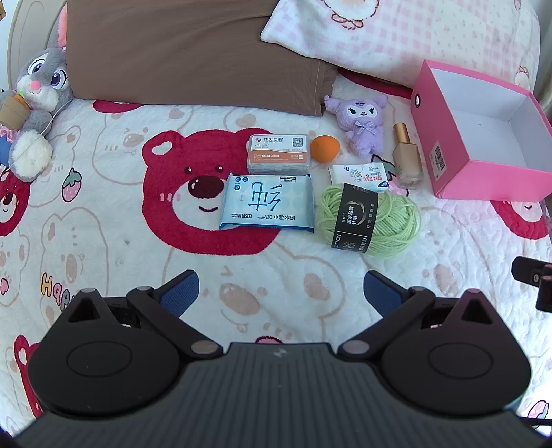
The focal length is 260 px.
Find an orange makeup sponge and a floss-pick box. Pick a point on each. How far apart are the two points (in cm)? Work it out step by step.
Orange makeup sponge: pixel (324, 147), depth ≈ 35.6 cm
Floss-pick box: pixel (279, 153), depth ≈ 35.5 cm
Gap in the image plane ≈ 6.6 cm
Depth gap = 35.6 − 35.5 = 0.1 cm
Total distance = √(gap in the image plane² + depth gap²) = √(6.6² + 0.1²) = 6.6 cm
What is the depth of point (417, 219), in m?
0.27
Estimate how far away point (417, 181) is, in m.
0.34
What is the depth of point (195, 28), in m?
0.34
